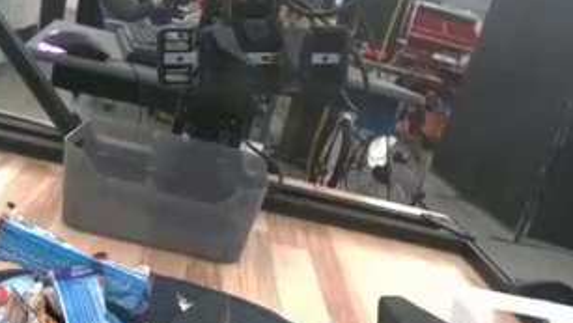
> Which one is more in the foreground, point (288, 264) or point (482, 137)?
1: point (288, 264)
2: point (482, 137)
1
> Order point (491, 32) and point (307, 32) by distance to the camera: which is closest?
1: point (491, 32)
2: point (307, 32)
2
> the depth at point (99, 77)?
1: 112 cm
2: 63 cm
1
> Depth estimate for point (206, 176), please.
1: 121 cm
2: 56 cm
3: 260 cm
2
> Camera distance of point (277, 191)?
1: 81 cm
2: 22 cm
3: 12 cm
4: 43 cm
1
